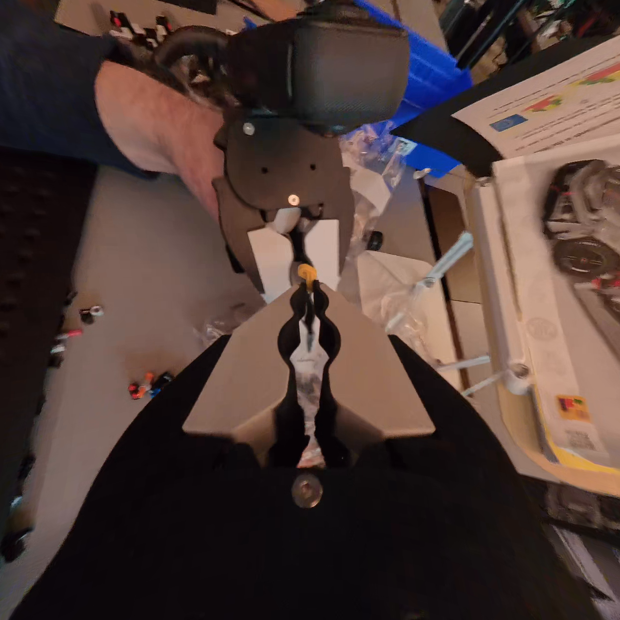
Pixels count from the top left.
### Tell me the distance from the camera to the surface at column 575, row 279. Answer in inches.
8.3 in

### How far does the surface at column 575, row 279 sit from the surface at column 613, row 252 in inches?
1.3 in

### How far into the scene is the surface at column 164, row 356, counting from the camera in inches?
10.5 in

